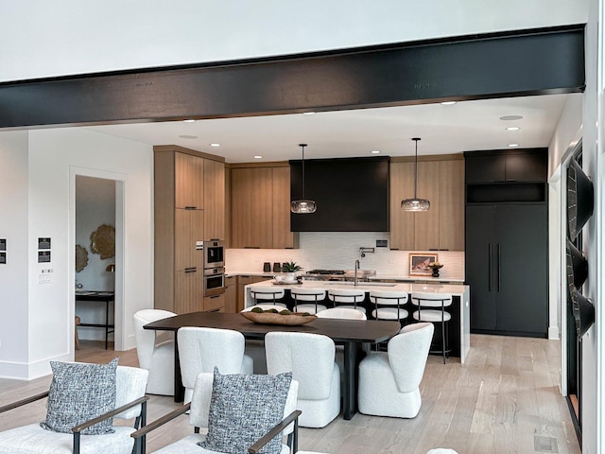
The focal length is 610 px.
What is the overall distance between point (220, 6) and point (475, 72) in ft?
4.91

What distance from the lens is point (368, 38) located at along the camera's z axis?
130 inches

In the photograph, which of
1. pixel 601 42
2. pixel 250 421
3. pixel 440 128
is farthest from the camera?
pixel 440 128

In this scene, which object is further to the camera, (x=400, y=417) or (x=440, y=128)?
(x=440, y=128)

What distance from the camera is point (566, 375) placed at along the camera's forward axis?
550 cm

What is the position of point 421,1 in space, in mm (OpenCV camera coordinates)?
(623, -1183, 3207)

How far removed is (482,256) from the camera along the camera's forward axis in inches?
343

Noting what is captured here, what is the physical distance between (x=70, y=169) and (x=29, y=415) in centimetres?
276

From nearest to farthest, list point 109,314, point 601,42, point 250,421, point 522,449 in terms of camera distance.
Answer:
point 601,42, point 250,421, point 522,449, point 109,314

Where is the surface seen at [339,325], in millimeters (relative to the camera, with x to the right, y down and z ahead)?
(325, 859, 5312)

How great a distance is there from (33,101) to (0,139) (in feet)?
7.71

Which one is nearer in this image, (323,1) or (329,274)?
(323,1)

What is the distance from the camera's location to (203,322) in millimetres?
5547

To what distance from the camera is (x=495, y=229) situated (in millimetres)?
8656

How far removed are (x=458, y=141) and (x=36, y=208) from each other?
16.4 feet

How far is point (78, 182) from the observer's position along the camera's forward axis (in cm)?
853

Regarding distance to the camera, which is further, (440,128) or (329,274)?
(329,274)

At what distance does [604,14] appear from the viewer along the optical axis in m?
2.51

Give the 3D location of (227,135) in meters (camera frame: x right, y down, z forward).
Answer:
(-0.90, -1.09, 7.28)

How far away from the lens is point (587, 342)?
3.10 meters

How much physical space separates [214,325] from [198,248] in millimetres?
3442

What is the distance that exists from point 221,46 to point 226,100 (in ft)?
1.01

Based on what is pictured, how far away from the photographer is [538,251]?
851cm
